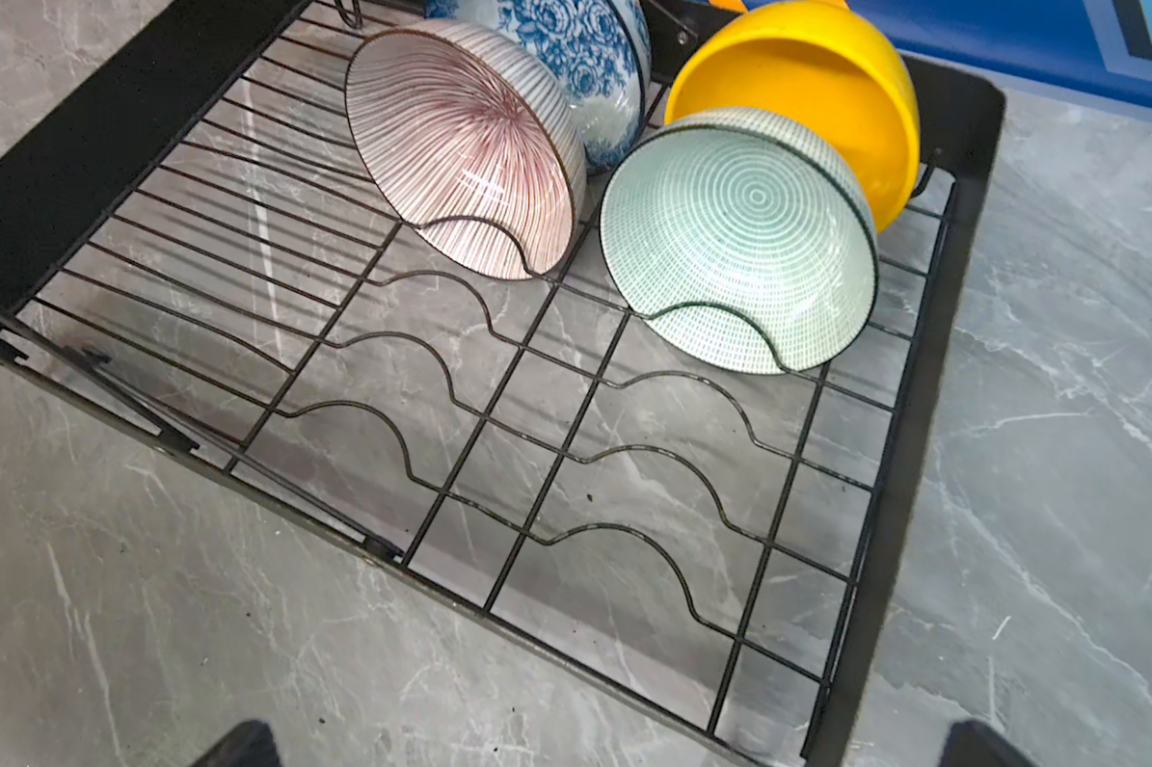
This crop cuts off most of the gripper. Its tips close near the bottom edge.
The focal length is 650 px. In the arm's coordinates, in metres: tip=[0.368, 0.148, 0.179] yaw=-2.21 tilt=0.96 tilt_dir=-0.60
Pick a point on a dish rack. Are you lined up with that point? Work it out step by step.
Dish rack: pixel (645, 509)
Going straight down, the gripper lands at: (637, 756)
Gap right in the picture ~ 0.005 m
Gap up in the picture ~ 0.089 m
Picture right, in the arm's axes = (cos(yaw), sin(yaw)) = (cos(-2.21), sin(-2.21)) = (-0.597, -0.803)
Picture up, in the arm's axes = (-sin(yaw), cos(yaw)) = (0.803, -0.597)
Move = gap right * picture right + gap up * picture up = 0.005 * (-0.597, -0.803) + 0.089 * (0.803, -0.597) = (0.068, -0.057) m
Target = tip + move = (0.368, 0.148) + (0.068, -0.057) = (0.436, 0.091) m
Distance to move = sqrt(0.068**2 + (-0.057)**2) = 0.089 m
Lined up (within 0.02 m)? 0.089 >= 0.02, so no
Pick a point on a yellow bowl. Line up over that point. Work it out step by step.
Yellow bowl: pixel (838, 87)
Going straight down, the gripper lands at: (637, 756)
Gap right in the picture ~ 0.092 m
Gap up in the picture ~ 0.234 m
Picture right, in the arm's axes = (cos(yaw), sin(yaw)) = (cos(-2.21), sin(-2.21)) = (-0.597, -0.803)
Picture up, in the arm's axes = (-sin(yaw), cos(yaw)) = (0.803, -0.597)
Move = gap right * picture right + gap up * picture up = 0.092 * (-0.597, -0.803) + 0.234 * (0.803, -0.597) = (0.133, -0.214) m
Target = tip + move = (0.368, 0.148) + (0.133, -0.214) = (0.501, -0.066) m
Distance to move = sqrt(0.133**2 + (-0.214)**2) = 0.252 m
Lined up before moving (within 0.02 m)? 0.252 >= 0.02, so no
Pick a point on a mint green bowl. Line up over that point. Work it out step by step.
Mint green bowl: pixel (741, 260)
Going straight down, the gripper lands at: (637, 756)
Gap right in the picture ~ 0.052 m
Gap up in the picture ~ 0.186 m
Picture right, in the arm's axes = (cos(yaw), sin(yaw)) = (cos(-2.21), sin(-2.21)) = (-0.597, -0.803)
Picture up, in the arm's axes = (-sin(yaw), cos(yaw)) = (0.803, -0.597)
Move = gap right * picture right + gap up * picture up = 0.052 * (-0.597, -0.803) + 0.186 * (0.803, -0.597) = (0.118, -0.153) m
Target = tip + move = (0.368, 0.148) + (0.118, -0.153) = (0.486, -0.005) m
Distance to move = sqrt(0.118**2 + (-0.153)**2) = 0.193 m
Lined up before moving (within 0.02 m)? 0.193 >= 0.02, so no
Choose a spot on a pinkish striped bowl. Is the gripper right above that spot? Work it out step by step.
Pinkish striped bowl: pixel (459, 107)
Going straight down, the gripper lands at: (637, 756)
Gap right in the picture ~ -0.080 m
Gap up in the picture ~ 0.261 m
Picture right, in the arm's axes = (cos(yaw), sin(yaw)) = (cos(-2.21), sin(-2.21)) = (-0.597, -0.803)
Picture up, in the arm's axes = (-sin(yaw), cos(yaw)) = (0.803, -0.597)
Move = gap right * picture right + gap up * picture up = -0.080 * (-0.597, -0.803) + 0.261 * (0.803, -0.597) = (0.257, -0.092) m
Target = tip + move = (0.368, 0.148) + (0.257, -0.092) = (0.625, 0.056) m
Distance to move = sqrt(0.257**2 + (-0.092)**2) = 0.273 m
Lined up (within 0.02 m)? 0.273 >= 0.02, so no
